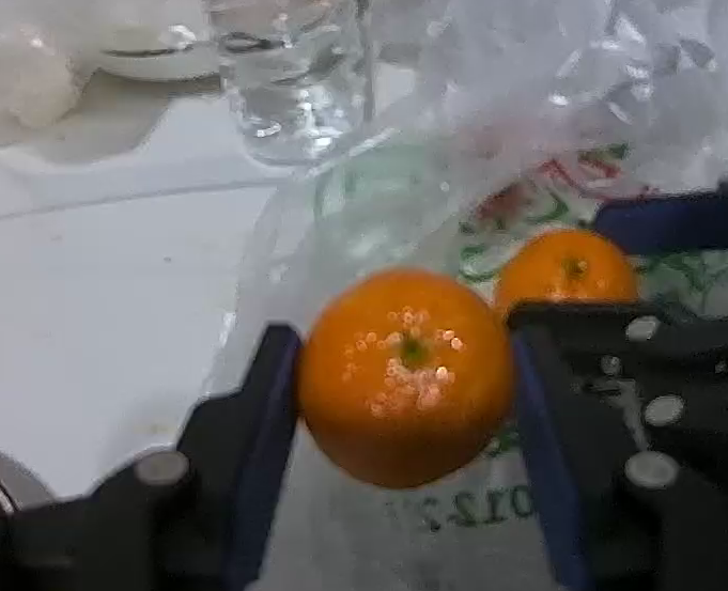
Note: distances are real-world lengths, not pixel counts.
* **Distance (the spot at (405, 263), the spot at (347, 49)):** 0.115 metres
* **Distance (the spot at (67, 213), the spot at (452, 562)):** 0.225 metres
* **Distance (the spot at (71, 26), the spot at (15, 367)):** 0.154 metres
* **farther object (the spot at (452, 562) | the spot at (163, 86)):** the spot at (163, 86)
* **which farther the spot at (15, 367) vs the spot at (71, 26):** the spot at (71, 26)
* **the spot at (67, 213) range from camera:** 0.283 metres
